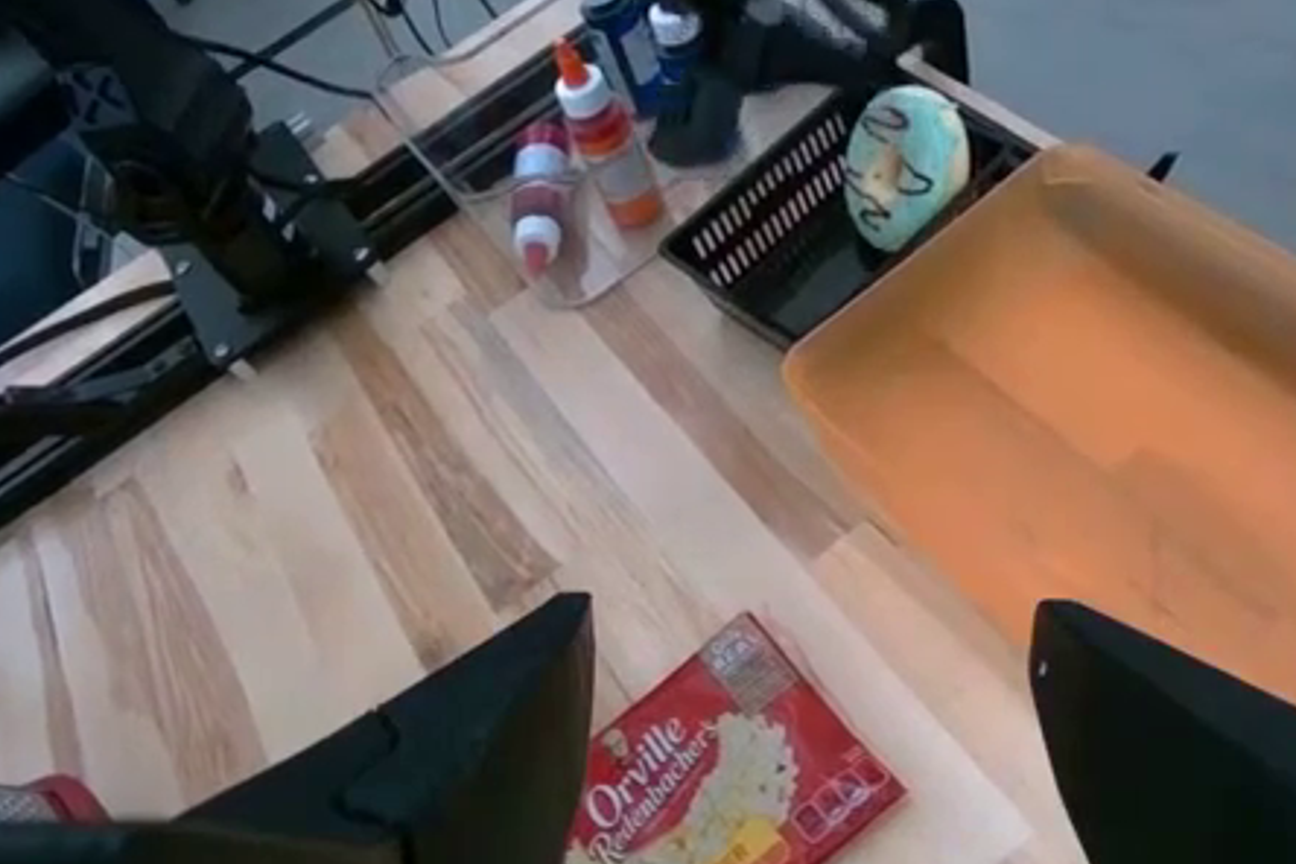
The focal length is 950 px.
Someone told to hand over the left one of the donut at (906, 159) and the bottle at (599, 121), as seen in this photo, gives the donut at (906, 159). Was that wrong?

yes

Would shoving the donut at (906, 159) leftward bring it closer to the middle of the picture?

yes

